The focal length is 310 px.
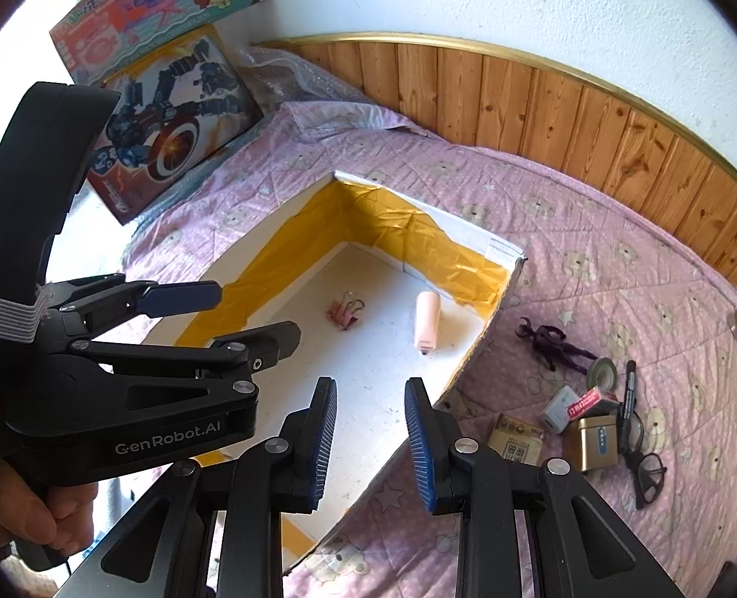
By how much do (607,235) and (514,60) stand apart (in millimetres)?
341

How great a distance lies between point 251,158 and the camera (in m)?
0.583

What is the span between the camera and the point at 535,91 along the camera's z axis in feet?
1.297

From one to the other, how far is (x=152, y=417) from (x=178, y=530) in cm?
3.2

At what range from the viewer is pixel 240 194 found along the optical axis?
51.5 centimetres

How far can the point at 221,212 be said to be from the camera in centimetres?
50.6

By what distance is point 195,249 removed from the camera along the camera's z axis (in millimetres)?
459

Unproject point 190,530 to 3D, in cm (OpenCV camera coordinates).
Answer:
(-3.9, 5.1, 4.5)

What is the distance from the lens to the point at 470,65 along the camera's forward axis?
428mm

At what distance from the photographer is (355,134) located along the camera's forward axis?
1.959 feet

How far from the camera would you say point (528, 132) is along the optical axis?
1.528 ft

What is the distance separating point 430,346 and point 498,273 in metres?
0.100

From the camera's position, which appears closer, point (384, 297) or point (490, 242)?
point (490, 242)

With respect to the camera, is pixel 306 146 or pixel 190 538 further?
pixel 306 146

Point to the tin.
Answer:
[595, 440]

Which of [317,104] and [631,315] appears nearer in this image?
[631,315]

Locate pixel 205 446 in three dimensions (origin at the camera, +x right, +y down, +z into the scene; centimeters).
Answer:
(-5.1, 4.6, 8.0)

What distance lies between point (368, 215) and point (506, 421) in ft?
0.871
